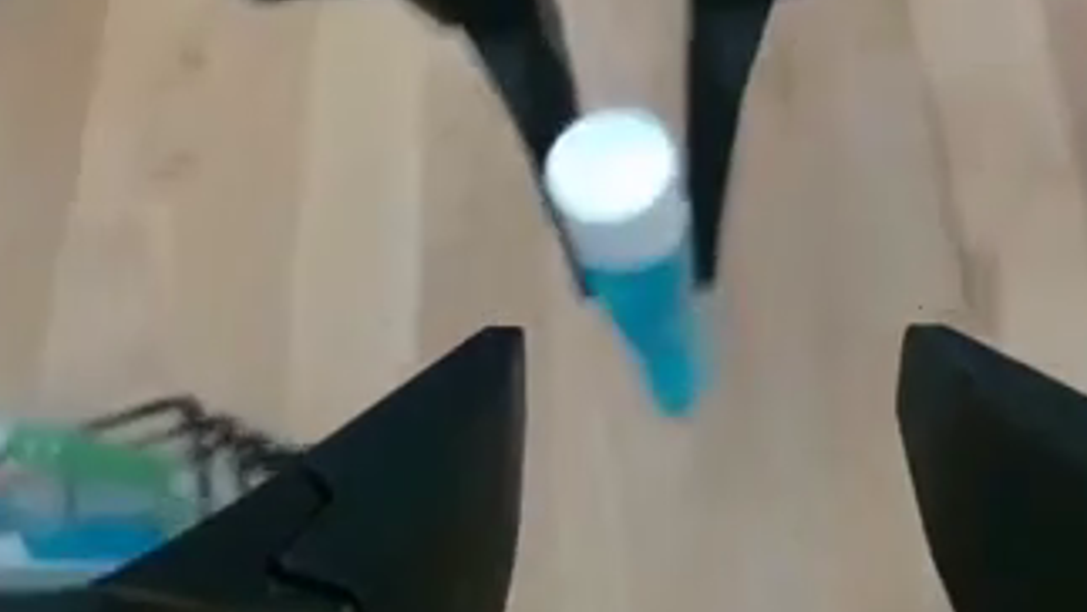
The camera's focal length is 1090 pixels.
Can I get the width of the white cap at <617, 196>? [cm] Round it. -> 2 cm
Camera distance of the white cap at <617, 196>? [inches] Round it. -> 7 in
